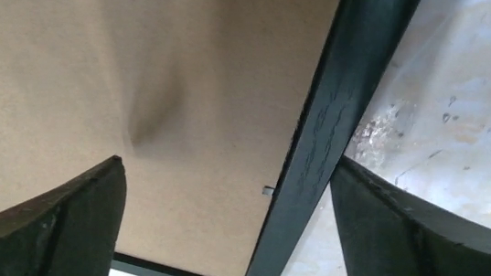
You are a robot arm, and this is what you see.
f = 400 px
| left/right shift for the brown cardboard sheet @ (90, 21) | Left: 4.1 cm |
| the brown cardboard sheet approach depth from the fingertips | 1.6 cm |
